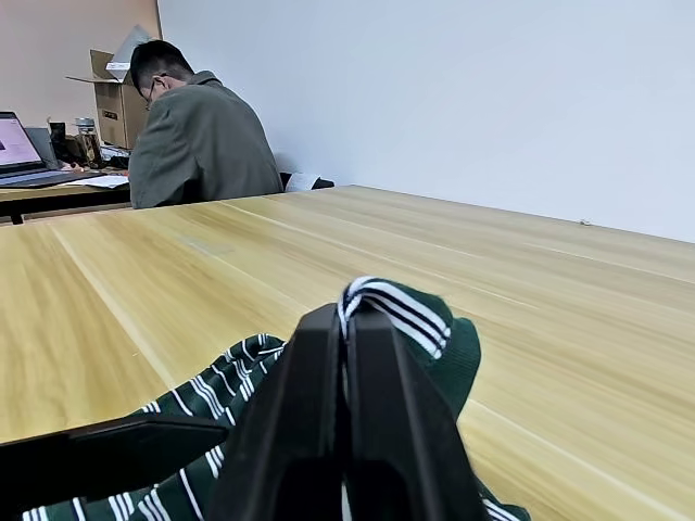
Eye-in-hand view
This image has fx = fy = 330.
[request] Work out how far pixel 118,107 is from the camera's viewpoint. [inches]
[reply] I'd estimate 52 in.
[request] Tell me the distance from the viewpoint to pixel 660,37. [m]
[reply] Around 0.53 m.
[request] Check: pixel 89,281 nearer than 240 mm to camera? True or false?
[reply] false
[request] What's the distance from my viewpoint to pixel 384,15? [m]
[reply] I'd estimate 0.86 m.
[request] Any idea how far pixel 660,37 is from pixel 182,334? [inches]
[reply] About 34 in.
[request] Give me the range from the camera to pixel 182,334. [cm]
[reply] 33 cm, roughly.
